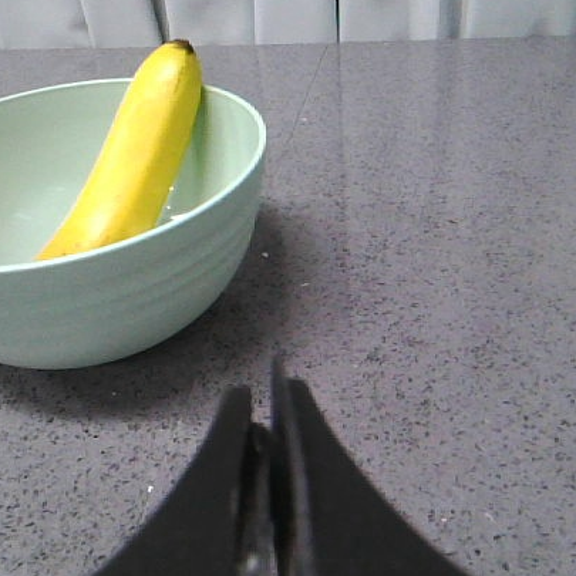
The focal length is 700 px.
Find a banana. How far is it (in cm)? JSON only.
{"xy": [124, 192], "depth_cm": 37.0}
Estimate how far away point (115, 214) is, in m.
0.37
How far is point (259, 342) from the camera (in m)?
0.36
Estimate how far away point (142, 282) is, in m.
0.28
